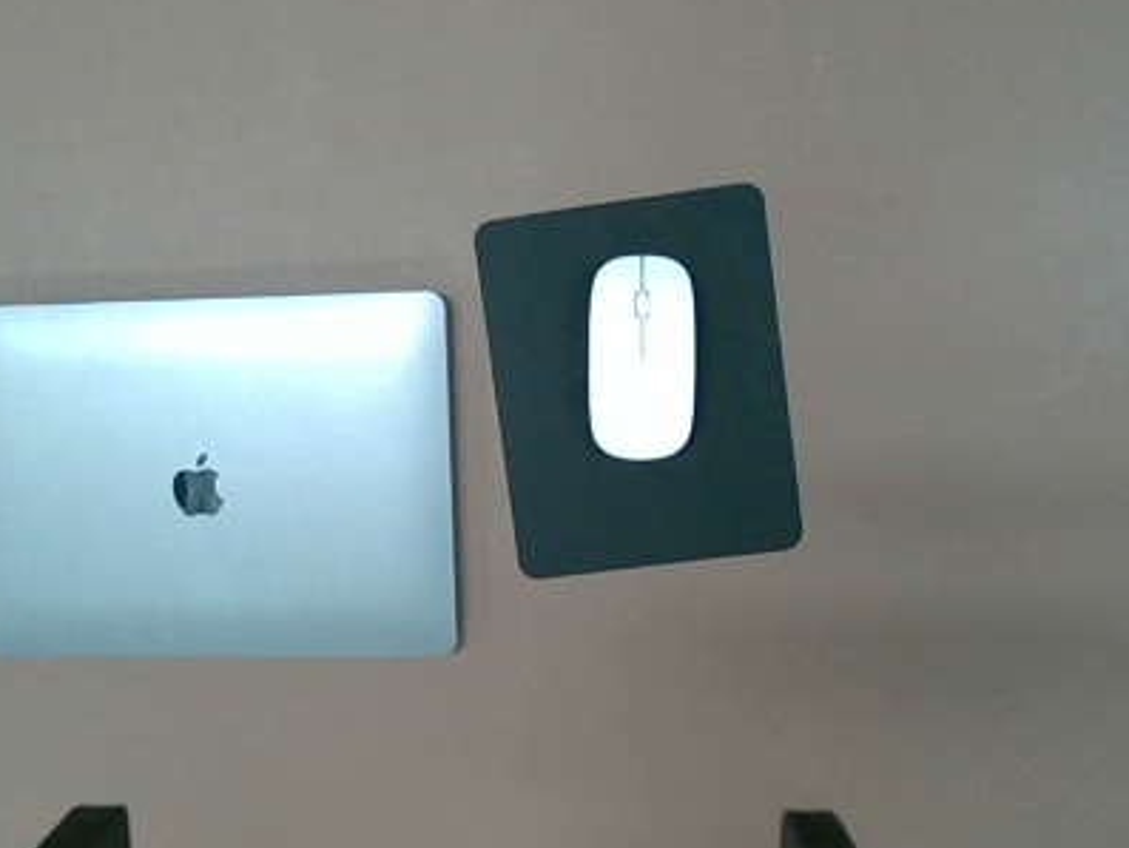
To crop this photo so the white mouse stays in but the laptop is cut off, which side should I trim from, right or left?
left
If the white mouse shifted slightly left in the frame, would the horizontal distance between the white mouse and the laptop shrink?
yes
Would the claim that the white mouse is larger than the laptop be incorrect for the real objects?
yes
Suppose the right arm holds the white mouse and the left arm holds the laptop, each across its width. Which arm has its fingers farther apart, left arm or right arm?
left arm
